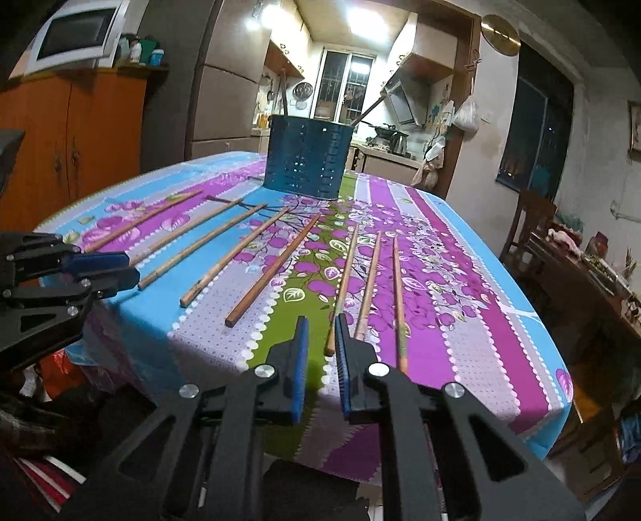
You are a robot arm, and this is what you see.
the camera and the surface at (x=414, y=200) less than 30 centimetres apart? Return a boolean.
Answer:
False
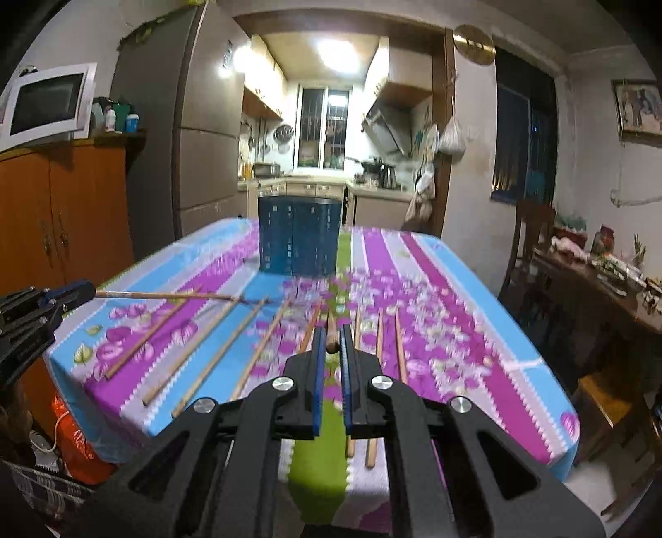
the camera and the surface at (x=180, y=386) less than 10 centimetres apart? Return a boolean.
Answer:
False
